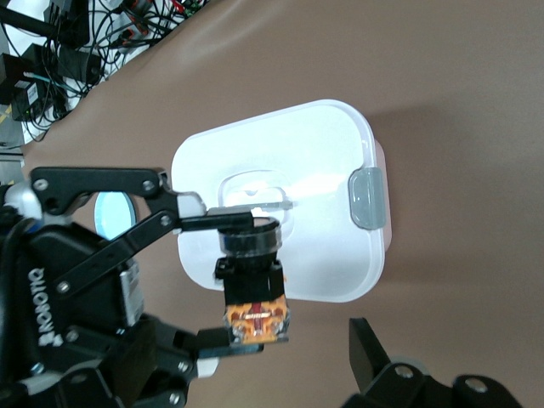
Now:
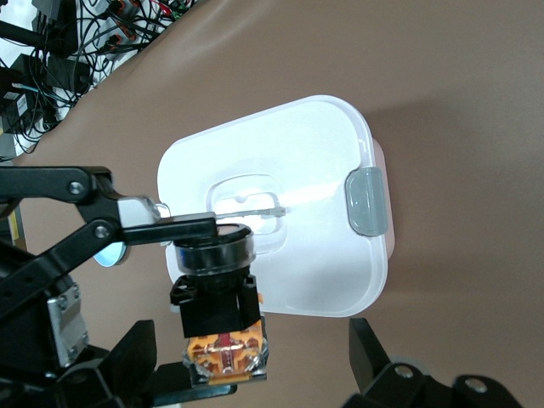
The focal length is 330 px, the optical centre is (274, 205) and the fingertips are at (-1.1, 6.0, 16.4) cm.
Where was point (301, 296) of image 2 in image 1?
[305, 282]
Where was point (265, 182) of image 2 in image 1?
[274, 177]
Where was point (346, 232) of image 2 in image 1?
[348, 225]
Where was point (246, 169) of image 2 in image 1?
[257, 165]
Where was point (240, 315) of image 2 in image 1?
[270, 289]
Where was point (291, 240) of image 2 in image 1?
[297, 231]
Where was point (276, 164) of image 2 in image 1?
[285, 161]
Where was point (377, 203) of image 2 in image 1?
[377, 200]
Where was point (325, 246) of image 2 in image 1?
[329, 238]
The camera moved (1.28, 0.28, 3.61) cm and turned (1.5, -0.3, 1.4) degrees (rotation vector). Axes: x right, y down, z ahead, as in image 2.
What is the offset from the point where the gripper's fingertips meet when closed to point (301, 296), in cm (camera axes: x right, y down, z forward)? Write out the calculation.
In image 1: (305, 282)
Lens distortion: small
With the camera's turn undone = (305, 282) rotated by (-1.5, 0.3, -1.4) degrees = (309, 290)
Shift in x = 309 − 301 = 8 px, too small to triangulate
Depth by eye ≈ 36.9 cm
Right of the camera = (x − centre x) × depth ÷ focal length = (301 − 274) × 36.9 ÷ 330 = 3.0 cm
Down from the camera = (y − centre y) × depth ÷ focal length = (296 − 205) × 36.9 ÷ 330 = 10.2 cm
From the fingertips = (right, down, depth) − fingertips = (3.0, 10.2, 36.9) − (-1.1, 6.0, 16.4) = (4.1, 4.2, 20.5) cm
If I closed now, would that point be between the fingertips? no
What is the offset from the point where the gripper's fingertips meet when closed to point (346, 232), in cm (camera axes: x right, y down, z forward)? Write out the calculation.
In image 1: (348, 225)
Lens distortion: small
With the camera's turn undone = (348, 225) rotated by (-1.5, 0.3, -1.4) degrees = (351, 232)
Shift in x = 351 − 346 = 5 px, too small to triangulate
Depth by eye ≈ 32.9 cm
Right of the camera = (x − centre x) × depth ÷ focal length = (346 − 274) × 32.9 ÷ 330 = 7.2 cm
Down from the camera = (y − centre y) × depth ÷ focal length = (232 − 205) × 32.9 ÷ 330 = 2.7 cm
From the fingertips = (right, down, depth) − fingertips = (7.2, 2.7, 32.9) − (-1.1, 6.0, 16.4) = (8.3, -3.3, 16.5) cm
If I closed now, would that point be between the fingertips? no
